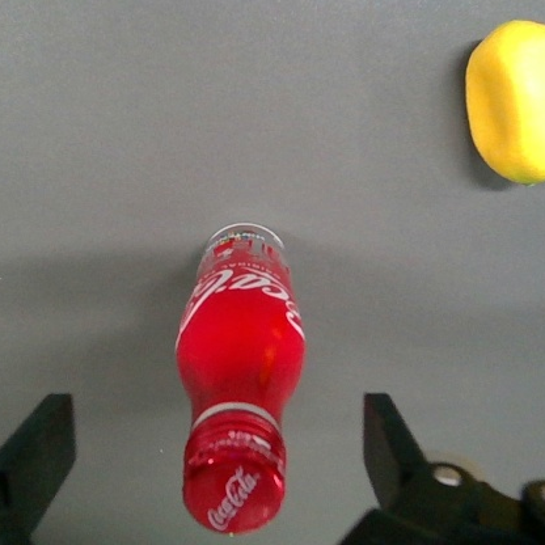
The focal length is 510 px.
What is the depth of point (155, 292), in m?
0.31
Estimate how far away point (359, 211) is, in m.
0.30
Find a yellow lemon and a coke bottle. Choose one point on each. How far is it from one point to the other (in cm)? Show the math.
Yellow lemon: at (522, 76), depth ≈ 25.3 cm
Coke bottle: at (240, 349), depth ≈ 16.7 cm
Gap in the image plane ≈ 18.4 cm
Depth gap = 25.3 - 16.7 = 8.6 cm
Distance = sqrt(gap in the image plane^2 + depth gap^2) = sqrt(18.4^2 + 8.6^2) = 20.3 cm
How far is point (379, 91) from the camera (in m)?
0.28
